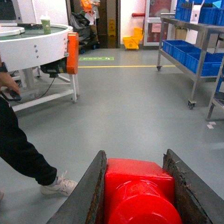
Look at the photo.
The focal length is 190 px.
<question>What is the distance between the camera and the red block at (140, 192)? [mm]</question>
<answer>roughly 70 millimetres</answer>
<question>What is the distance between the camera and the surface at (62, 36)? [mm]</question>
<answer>roughly 1907 millimetres</answer>
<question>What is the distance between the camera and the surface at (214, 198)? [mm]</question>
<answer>roughly 66 millimetres</answer>
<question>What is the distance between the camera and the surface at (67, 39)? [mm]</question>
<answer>roughly 1993 millimetres</answer>
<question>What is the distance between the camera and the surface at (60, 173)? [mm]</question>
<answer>roughly 1393 millimetres</answer>
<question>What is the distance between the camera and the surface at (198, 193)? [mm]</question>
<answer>roughly 67 millimetres</answer>
